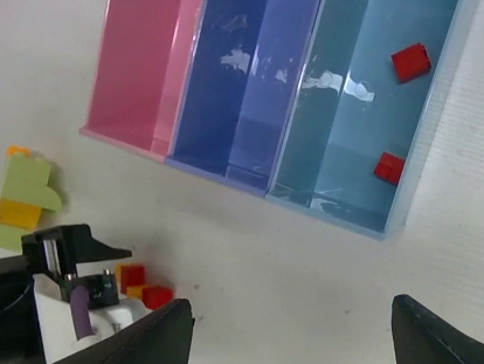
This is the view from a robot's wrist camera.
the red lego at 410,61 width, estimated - 21 mm
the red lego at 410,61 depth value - 287 mm
